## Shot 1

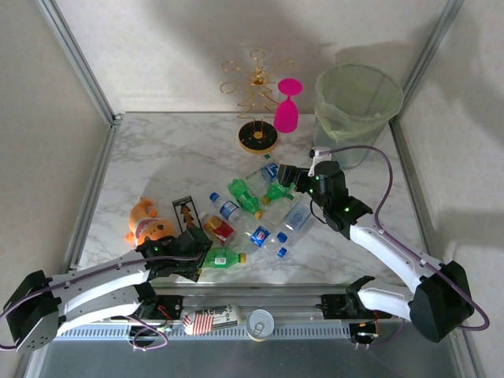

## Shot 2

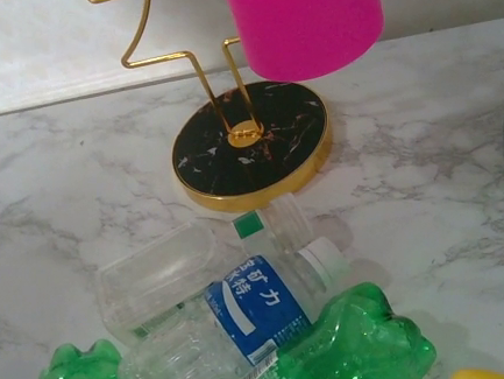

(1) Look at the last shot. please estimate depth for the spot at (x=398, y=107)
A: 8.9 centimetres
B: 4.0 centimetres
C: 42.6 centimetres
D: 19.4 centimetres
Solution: C
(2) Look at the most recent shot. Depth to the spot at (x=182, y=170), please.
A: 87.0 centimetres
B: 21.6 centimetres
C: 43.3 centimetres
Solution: C
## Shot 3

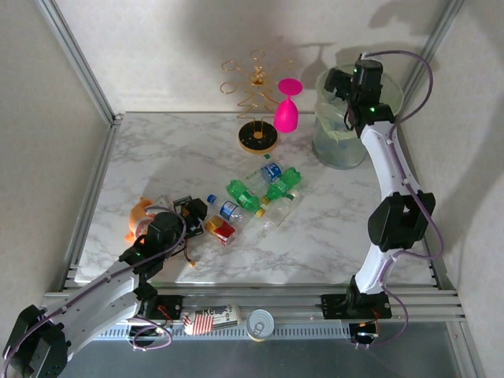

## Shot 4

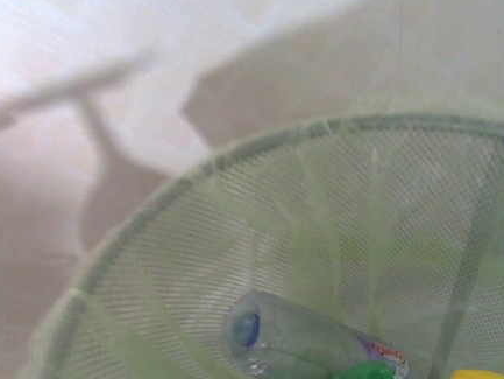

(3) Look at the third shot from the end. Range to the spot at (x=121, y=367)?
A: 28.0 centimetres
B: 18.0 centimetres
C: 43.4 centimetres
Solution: A
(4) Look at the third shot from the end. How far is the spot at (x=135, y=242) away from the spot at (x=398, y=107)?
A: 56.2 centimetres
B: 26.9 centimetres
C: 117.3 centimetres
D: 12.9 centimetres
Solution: B
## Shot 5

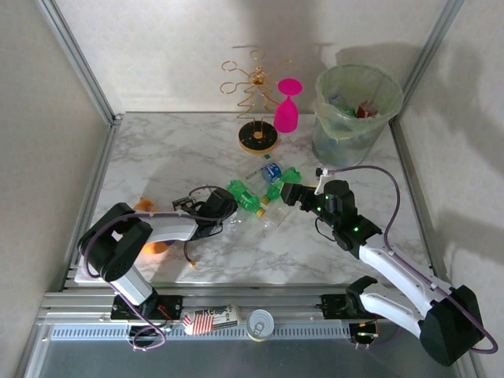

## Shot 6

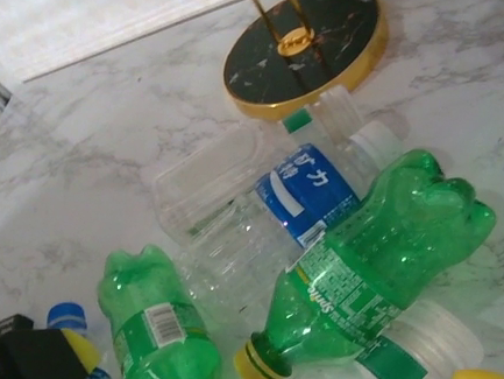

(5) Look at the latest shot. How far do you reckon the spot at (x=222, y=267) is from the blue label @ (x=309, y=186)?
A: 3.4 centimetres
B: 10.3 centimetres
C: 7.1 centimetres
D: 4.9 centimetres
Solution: C
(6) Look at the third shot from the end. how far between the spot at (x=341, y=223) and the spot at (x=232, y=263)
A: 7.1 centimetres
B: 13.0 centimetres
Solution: A
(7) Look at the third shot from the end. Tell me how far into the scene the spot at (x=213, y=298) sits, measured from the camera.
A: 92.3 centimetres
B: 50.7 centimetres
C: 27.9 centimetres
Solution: C
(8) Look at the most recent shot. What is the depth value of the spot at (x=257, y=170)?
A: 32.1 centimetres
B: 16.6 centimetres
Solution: A
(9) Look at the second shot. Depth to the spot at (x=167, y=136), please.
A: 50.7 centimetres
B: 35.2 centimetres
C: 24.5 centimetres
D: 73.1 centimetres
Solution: A
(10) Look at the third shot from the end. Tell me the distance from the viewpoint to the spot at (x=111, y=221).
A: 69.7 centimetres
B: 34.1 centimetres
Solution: B
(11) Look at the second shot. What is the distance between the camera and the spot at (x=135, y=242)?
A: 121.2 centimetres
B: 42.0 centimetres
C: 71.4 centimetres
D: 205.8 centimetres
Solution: B
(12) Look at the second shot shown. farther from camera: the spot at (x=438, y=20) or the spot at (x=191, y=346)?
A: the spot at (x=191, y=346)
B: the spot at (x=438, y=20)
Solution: B
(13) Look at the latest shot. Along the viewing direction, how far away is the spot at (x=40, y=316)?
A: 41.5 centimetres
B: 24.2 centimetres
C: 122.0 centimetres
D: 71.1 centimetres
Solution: A
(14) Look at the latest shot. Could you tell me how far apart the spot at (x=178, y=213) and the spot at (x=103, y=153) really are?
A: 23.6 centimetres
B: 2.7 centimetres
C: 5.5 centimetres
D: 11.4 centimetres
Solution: A
